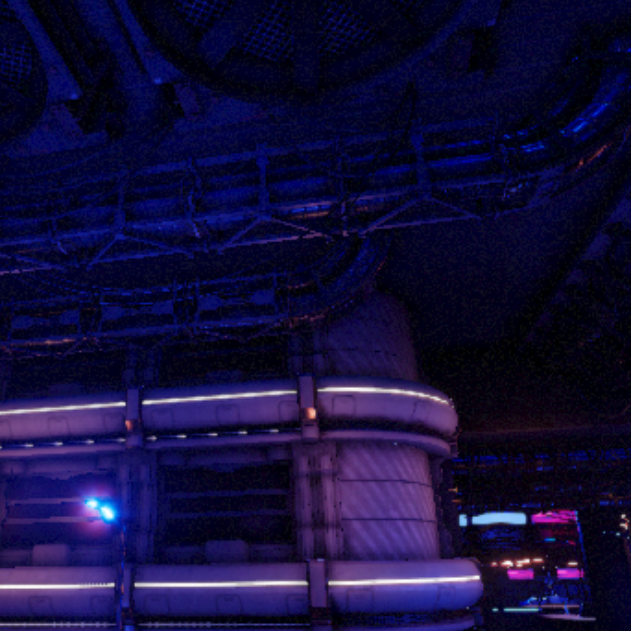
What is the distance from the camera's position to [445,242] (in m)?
16.6

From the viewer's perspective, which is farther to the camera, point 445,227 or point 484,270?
point 484,270

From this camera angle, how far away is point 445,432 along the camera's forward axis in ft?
59.0

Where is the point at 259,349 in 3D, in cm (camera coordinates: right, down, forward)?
(-177, 105, 1745)

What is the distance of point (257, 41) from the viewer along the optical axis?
910 centimetres

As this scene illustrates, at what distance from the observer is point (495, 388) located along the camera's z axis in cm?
2428

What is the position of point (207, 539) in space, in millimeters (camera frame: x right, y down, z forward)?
(-2995, 6119, 15539)

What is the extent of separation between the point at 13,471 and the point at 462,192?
14.5 metres

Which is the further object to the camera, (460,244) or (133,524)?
(460,244)

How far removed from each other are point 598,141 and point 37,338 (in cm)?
1250

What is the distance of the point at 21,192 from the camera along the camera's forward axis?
9.62 metres

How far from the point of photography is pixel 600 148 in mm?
9591

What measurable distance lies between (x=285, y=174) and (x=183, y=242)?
5.85 meters

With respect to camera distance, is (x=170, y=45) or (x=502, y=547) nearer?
(x=170, y=45)

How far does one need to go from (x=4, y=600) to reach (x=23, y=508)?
2.80m

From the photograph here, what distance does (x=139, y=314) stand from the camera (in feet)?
46.8

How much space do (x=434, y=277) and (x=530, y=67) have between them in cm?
816

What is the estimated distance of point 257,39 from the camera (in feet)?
29.7

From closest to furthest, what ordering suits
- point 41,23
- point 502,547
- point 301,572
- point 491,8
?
point 41,23 → point 491,8 → point 301,572 → point 502,547

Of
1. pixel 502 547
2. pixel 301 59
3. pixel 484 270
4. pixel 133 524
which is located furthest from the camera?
pixel 502 547

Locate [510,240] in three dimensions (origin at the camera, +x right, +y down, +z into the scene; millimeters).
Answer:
(5087, -1956, 16835)

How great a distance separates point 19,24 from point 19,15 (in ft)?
0.96

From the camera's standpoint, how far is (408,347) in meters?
18.9
